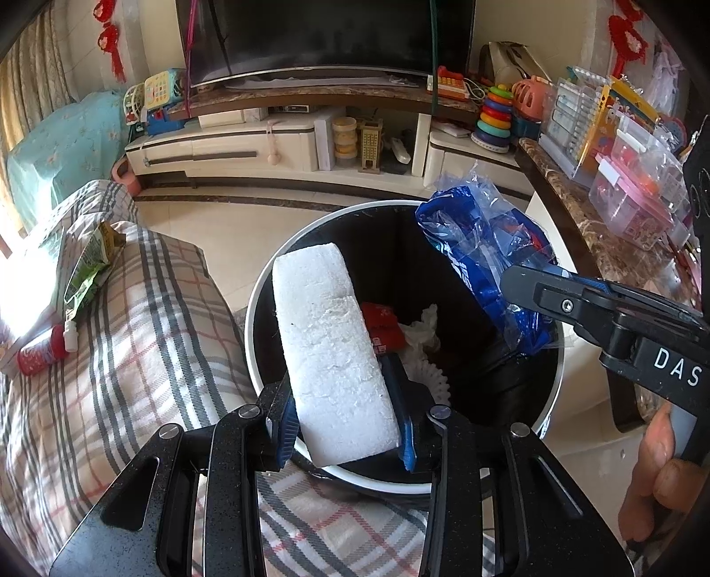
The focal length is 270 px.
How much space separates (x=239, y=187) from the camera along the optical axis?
112.0cm

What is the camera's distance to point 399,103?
2.313 ft

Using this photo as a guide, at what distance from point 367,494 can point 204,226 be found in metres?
1.127

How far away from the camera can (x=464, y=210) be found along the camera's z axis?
0.118m

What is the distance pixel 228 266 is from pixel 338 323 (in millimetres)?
883

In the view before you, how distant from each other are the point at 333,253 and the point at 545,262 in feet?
0.334

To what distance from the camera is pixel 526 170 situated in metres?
0.485

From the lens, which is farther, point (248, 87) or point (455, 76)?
point (248, 87)

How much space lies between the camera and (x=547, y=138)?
43.3 centimetres

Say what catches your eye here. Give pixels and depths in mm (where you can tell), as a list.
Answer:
- green snack packet [87,271]
- white cap [71,337]
- red packet [382,327]: 244 mm

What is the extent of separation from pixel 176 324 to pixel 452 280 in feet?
0.768

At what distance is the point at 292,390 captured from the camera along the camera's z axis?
8.0 cm

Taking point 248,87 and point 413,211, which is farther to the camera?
point 248,87

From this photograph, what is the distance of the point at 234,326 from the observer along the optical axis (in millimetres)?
226

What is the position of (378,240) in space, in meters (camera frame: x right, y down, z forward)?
(0.031, -0.043, 0.225)

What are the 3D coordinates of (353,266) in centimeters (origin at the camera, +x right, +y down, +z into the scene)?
(1.0, -2.2, 23.2)

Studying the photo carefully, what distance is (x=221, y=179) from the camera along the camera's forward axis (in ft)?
3.607

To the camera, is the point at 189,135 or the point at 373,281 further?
the point at 189,135
